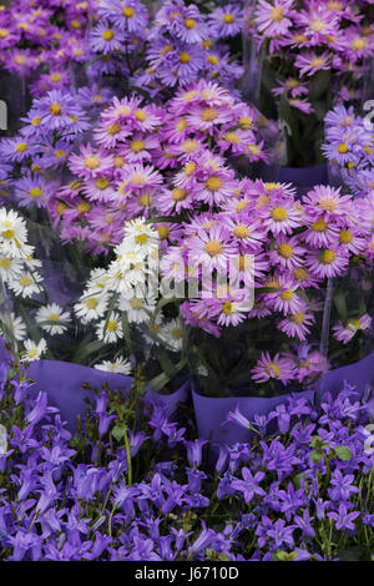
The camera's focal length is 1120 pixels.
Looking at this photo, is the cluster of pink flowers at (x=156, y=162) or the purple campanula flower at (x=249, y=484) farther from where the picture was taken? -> the cluster of pink flowers
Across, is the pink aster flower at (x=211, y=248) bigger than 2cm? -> yes
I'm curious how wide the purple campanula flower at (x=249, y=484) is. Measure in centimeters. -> 2.6cm
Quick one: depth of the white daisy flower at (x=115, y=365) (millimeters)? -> 1009mm
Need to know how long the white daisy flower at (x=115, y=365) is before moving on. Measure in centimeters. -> 3.2cm
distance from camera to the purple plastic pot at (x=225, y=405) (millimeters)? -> 984mm
